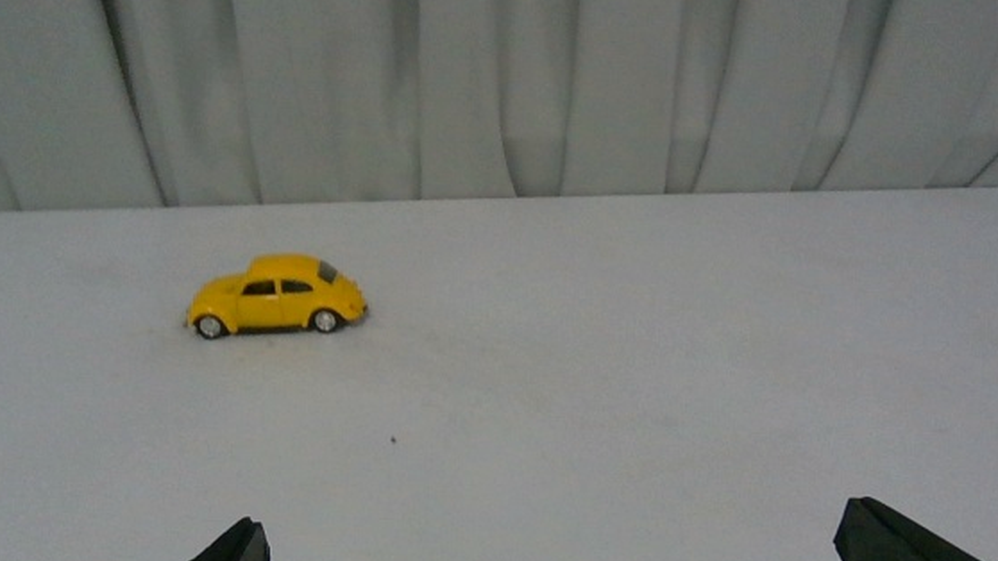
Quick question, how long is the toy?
115 millimetres
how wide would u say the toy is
52 millimetres
